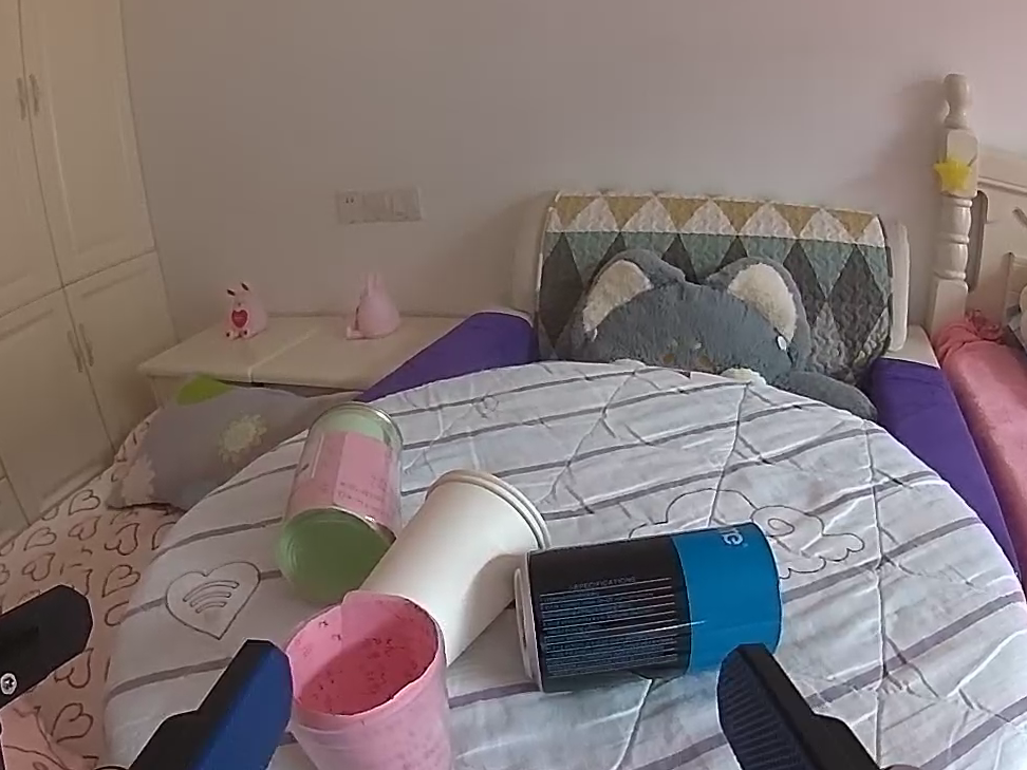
[request] Trimming one side off the image so that the green-and-pink canister seen at [346, 504] stays in, which side goes, the left or right?
A: right
B: left
[reply] A
[request] Cutting a taut straight cable from the camera to each object, which object, the green-and-pink canister seen at [346, 504] or the pink cup seen at [374, 715], gets the longer cable?
A: the pink cup
B: the green-and-pink canister
[reply] B
[request] If this image were mirrored top-to-bottom, would the blue-and-black can seen at [652, 599] then be to the right or left of the pink cup seen at [374, 715]?
A: right
B: left
[reply] A
[request] If the pink cup seen at [374, 715] were knocked directly away from the blue-and-black can seen at [652, 599], would it slide toward the left or right edge of the picture?
A: left
B: right
[reply] A
